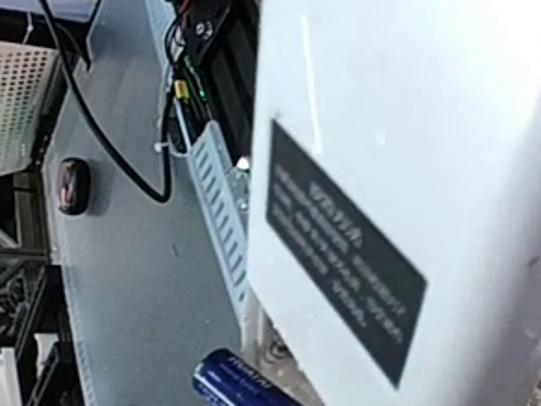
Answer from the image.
(1) How far back from the lens is the spot at pixel (8, 310)? No need to be exact.
Solution: Roughly 342 centimeters.
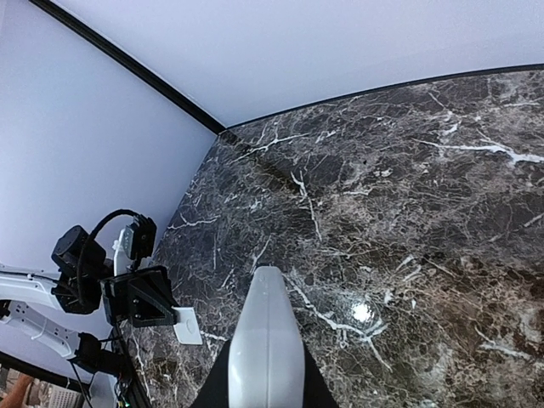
(2) How far back from the lens is the spot at pixel (213, 177)? No need to be exact.
Solution: Roughly 77 centimeters.
